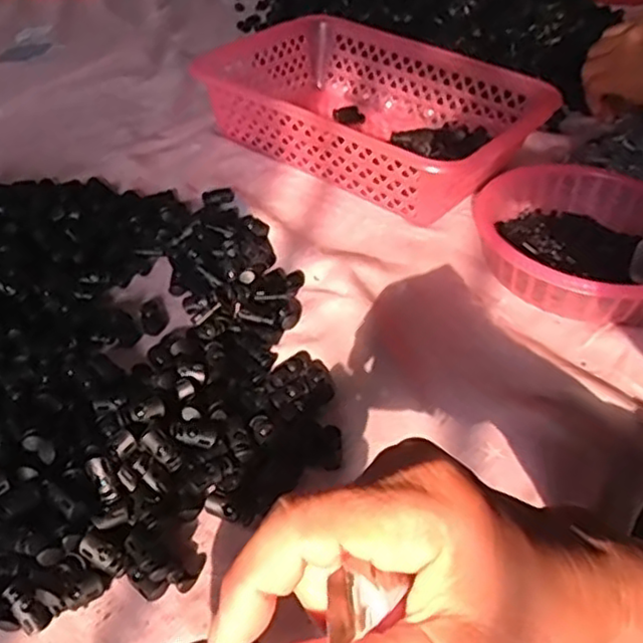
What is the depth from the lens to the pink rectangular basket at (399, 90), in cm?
67.6
